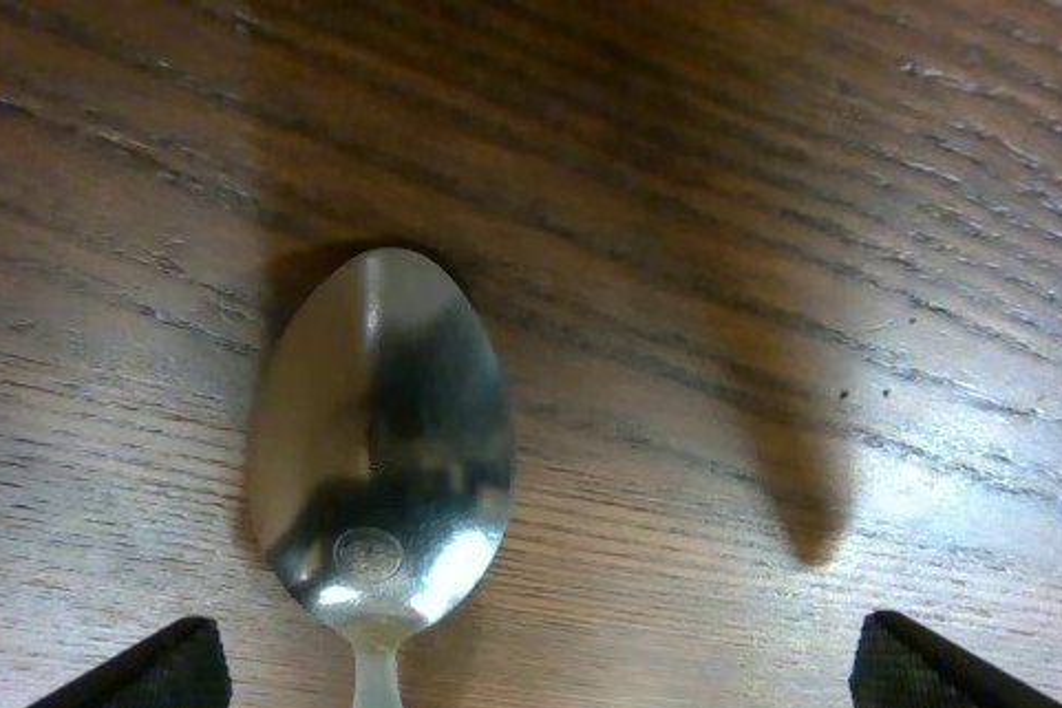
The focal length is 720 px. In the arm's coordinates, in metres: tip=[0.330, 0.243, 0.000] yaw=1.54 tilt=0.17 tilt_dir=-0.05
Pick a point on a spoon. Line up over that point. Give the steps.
Spoon: at (383, 426)
Spot straight below the gripper: (539, 593)
Error right in the picture ≈ -0.015 m
Error up in the picture ≈ 0.040 m
Picture right, in the arm's axes = (cos(yaw), sin(yaw)) = (cos(1.54), sin(1.54)) = (0.031, 1.000)
Picture up, in the arm's axes = (-sin(yaw), cos(yaw)) = (-1.000, 0.031)
Move = error right × picture right + error up × picture up = -0.015 × (0.031, 1.000) + 0.040 × (-1.000, 0.031) = (-0.040, -0.014) m
New position = tip + move = (0.330, 0.243) + (-0.040, -0.014) = (0.290, 0.229) m
Length of the move = √((-0.040)² + (-0.014)²) = 0.042 m
Lined up before the move (within 0.02 m)? 0.042 ≥ 0.02, so no
